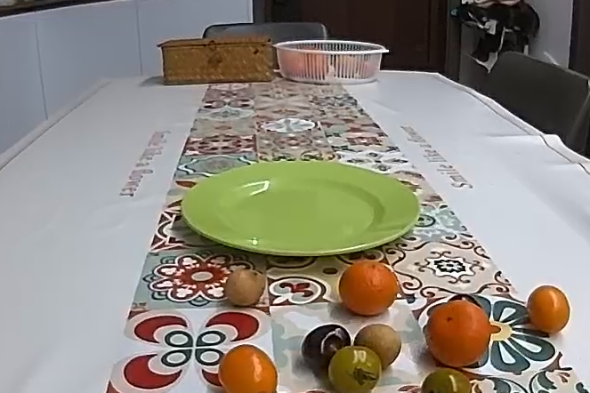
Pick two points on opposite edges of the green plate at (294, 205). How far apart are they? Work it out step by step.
True span: about 21.5 cm
Edges: (181, 208), (418, 208)
Span in the image = 418 - 181 = 237 px
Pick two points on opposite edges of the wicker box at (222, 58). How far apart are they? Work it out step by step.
True span: about 25.0 cm
Edges: (163, 61), (273, 57)
Span in the image = sqrt((273 - 163)^2 + (61 - 57)^2) = 110 px
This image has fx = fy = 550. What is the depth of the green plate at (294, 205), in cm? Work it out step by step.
Distance from the camera = focal length * true span / span in the image = 550 * 21.5 / 237 = 49.9 cm
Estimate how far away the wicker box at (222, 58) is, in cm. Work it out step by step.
Distance from the camera = focal length * true span / span in the image = 550 * 25.0 / 110 = 125.0 cm
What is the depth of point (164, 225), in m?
0.51
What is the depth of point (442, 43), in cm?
237.9
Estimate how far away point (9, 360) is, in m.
0.33
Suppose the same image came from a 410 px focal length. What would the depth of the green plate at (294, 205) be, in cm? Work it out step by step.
Distance from the camera = focal length * true span / span in the image = 410 * 21.5 / 237 = 37.2 cm
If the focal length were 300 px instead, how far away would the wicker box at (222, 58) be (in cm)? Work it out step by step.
Distance from the camera = focal length * true span / span in the image = 300 * 25.0 / 110 = 68.2 cm
